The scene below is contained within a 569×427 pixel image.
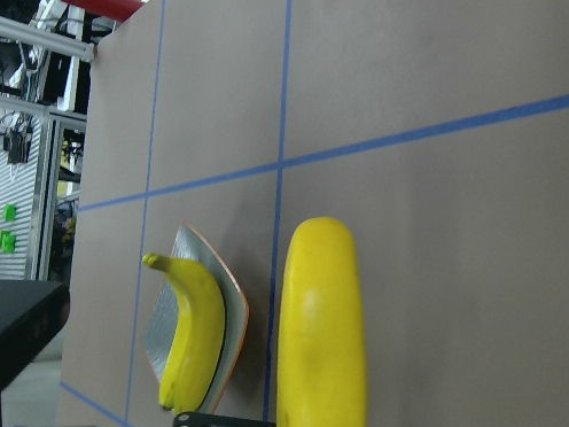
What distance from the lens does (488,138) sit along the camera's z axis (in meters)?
0.431

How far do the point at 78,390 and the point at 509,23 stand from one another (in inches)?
42.85

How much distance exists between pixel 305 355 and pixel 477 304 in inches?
9.96

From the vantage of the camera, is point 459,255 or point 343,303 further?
point 459,255

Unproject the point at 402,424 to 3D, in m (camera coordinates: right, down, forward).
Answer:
(0.105, 0.187, 0.469)

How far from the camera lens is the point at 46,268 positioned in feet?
5.912

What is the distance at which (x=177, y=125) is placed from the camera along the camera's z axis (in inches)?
35.59

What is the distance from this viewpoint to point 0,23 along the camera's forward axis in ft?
3.934

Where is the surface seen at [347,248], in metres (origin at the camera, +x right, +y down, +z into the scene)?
(0.029, 0.016, 0.245)

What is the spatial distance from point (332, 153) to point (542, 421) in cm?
32.9

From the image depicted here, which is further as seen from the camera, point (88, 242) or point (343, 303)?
point (88, 242)

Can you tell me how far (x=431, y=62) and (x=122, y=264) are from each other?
74.4 cm

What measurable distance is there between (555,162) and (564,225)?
0.156 ft

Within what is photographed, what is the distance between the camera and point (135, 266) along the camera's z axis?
3.209ft

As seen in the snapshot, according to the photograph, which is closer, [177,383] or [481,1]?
[481,1]

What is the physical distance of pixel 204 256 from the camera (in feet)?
2.181

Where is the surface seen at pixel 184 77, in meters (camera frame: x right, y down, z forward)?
(-0.170, -0.231, 0.904)

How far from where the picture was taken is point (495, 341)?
1.338ft

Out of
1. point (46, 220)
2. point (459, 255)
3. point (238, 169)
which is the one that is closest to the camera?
point (459, 255)

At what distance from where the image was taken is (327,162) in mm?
587

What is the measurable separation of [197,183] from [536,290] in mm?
554

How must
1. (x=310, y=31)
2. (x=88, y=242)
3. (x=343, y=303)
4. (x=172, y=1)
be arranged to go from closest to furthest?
(x=343, y=303)
(x=310, y=31)
(x=172, y=1)
(x=88, y=242)

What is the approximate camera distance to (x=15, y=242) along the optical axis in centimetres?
191.1
